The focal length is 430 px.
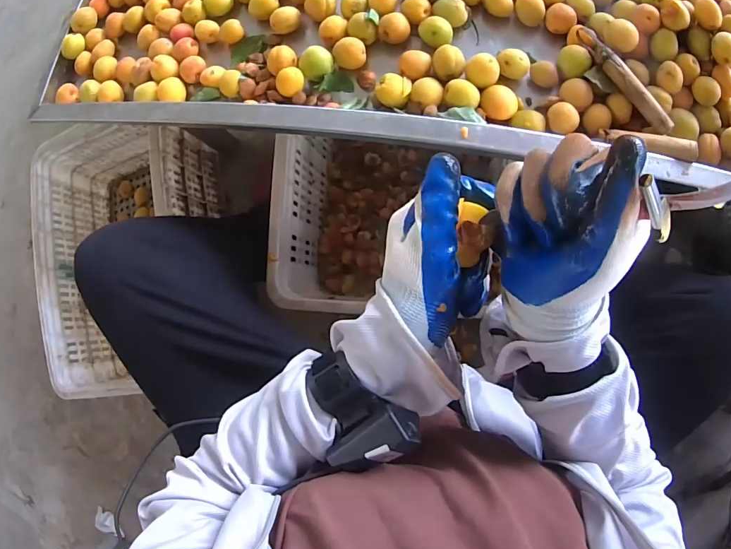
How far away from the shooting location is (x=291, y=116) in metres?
0.432

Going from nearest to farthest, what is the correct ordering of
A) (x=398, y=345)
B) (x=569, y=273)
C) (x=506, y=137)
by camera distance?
(x=569, y=273) < (x=398, y=345) < (x=506, y=137)

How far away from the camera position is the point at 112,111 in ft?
1.483

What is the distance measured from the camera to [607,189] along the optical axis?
18.5cm

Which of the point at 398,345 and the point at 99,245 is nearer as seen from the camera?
the point at 398,345

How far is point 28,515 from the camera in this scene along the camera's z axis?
93.3 cm

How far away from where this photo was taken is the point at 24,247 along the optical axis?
0.991 m

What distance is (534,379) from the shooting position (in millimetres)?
288

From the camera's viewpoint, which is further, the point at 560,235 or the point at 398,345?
the point at 398,345

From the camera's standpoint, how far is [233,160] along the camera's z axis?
0.893 metres

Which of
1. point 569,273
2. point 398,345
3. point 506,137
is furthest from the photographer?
point 506,137

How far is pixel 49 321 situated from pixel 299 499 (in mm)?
689

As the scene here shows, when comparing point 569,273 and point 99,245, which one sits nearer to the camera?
point 569,273

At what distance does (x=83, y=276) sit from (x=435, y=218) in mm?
367

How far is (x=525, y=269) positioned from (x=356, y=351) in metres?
0.124

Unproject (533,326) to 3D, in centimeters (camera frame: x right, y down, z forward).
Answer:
(10.7, 3.5, 25.9)

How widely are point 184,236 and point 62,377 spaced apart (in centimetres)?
49.3

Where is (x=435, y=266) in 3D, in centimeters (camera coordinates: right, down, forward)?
(4.4, -0.5, 27.2)

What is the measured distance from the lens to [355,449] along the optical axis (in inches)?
11.50

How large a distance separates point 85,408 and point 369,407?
1008 millimetres

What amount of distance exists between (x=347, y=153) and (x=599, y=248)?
712mm

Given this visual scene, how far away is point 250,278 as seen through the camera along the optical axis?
1.906 ft

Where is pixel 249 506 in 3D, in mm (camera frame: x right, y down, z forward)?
(-78, 163, 262)
